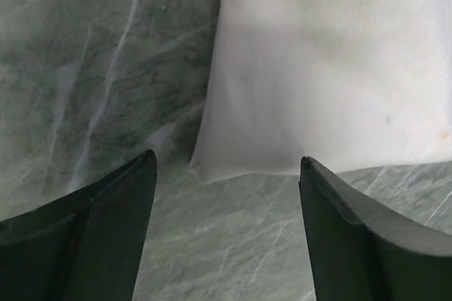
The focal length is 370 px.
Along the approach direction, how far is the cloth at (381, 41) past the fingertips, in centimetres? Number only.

3.8

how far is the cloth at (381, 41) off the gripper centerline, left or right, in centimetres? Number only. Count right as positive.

+6.1

